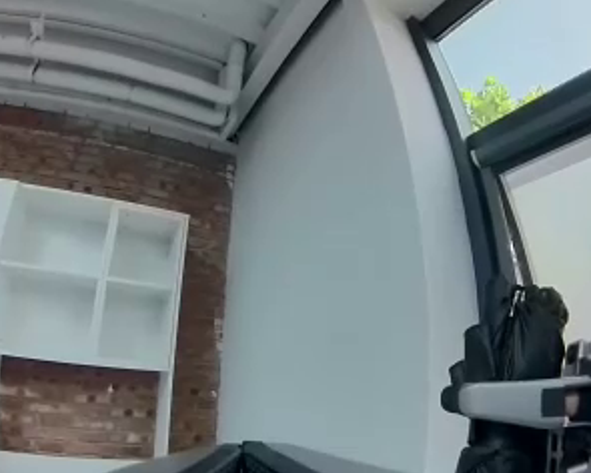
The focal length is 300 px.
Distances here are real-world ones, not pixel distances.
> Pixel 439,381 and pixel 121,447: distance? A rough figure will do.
4 feet
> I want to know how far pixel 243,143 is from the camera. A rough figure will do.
6 feet
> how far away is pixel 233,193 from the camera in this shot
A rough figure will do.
6 feet
